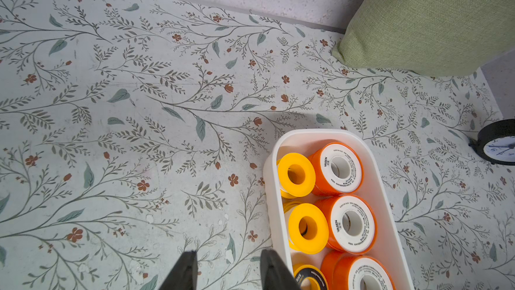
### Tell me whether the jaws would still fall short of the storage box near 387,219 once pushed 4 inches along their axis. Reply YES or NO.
YES

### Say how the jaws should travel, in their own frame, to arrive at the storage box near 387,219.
Right by 8 inches, then down by 4 inches, then forward by 5 inches

